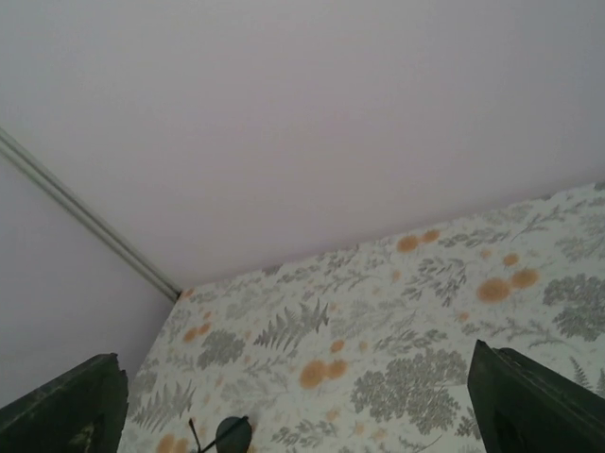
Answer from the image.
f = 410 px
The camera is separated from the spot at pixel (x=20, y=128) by 78.7 centimetres.
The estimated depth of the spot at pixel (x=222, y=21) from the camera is 54.6 centimetres.
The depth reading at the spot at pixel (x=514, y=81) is 51.2 centimetres.
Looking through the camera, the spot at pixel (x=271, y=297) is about 79.7 centimetres away.
